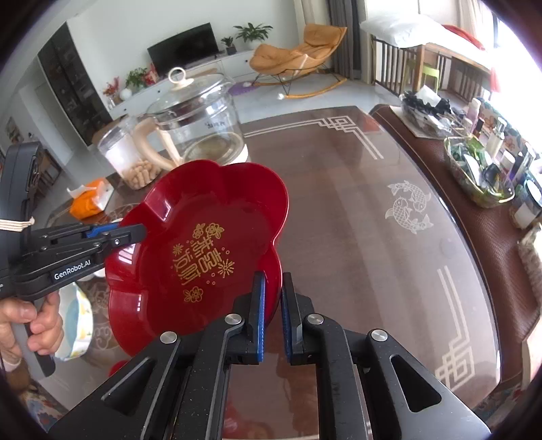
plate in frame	Yes
